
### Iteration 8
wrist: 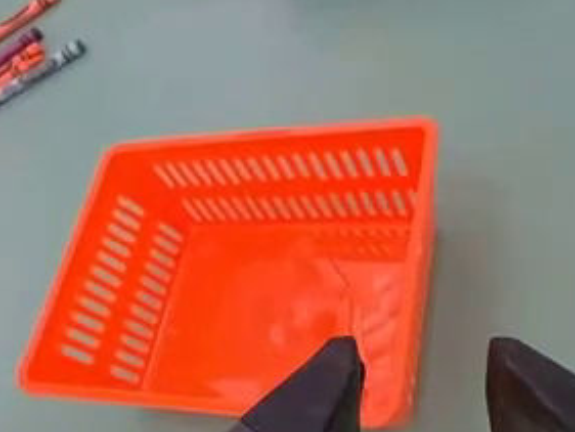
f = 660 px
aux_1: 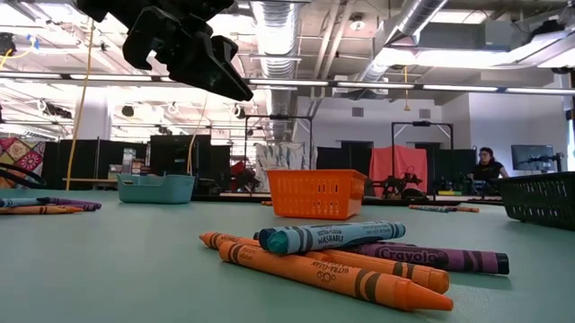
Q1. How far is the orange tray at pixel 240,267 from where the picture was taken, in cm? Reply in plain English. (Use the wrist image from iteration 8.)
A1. About 31.1 cm from the camera.


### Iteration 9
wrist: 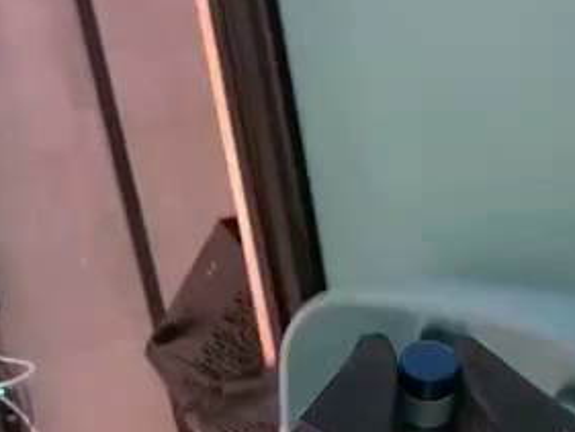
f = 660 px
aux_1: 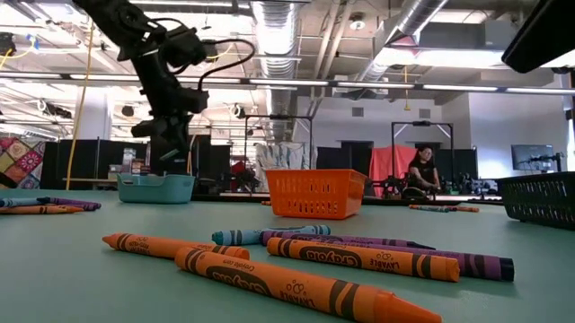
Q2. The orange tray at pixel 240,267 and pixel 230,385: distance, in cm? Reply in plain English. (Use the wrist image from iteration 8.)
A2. It's about 5.7 cm.


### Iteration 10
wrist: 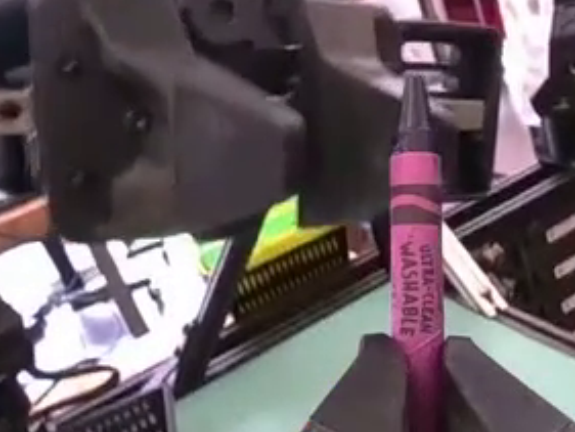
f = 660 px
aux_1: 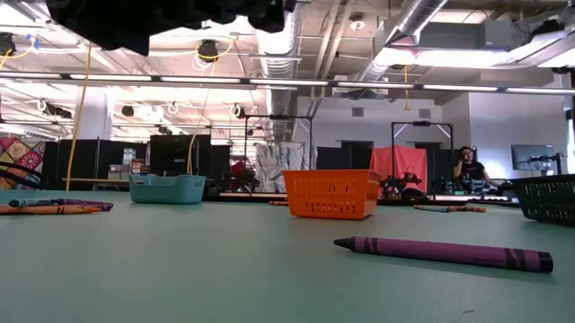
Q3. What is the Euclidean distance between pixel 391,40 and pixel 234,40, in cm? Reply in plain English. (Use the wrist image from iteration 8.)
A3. approx 10.5 cm

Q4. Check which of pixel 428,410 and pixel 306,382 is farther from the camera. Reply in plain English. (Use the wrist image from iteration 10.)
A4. Probably pixel 306,382.

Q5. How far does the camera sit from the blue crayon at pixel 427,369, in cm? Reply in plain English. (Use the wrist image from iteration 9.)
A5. Approximately 9.4 cm.

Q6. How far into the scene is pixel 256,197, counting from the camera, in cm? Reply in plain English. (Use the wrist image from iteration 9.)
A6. Roughly 25.2 cm.

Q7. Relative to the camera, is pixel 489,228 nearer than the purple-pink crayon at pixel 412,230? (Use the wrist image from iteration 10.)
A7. no

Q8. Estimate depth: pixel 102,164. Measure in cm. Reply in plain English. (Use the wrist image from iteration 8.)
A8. 30.4 cm from the camera.

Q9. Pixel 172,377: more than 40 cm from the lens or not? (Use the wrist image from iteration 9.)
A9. yes

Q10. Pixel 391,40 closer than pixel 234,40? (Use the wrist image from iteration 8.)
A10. yes

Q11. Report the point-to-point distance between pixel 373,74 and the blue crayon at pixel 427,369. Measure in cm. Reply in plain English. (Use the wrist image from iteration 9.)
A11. The distance is about 15.1 cm.

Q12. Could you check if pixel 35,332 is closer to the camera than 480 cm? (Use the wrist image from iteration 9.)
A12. yes

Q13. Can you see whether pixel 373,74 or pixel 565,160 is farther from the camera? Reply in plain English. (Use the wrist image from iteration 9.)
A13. Pixel 373,74 is farther.

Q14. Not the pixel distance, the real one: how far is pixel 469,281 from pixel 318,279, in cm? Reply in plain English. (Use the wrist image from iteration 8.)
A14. Estimated: 6.6 cm.

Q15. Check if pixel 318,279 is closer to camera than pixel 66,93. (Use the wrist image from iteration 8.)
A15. yes

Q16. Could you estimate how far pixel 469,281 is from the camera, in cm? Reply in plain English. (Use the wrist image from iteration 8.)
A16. Its depth is about 25.9 cm.

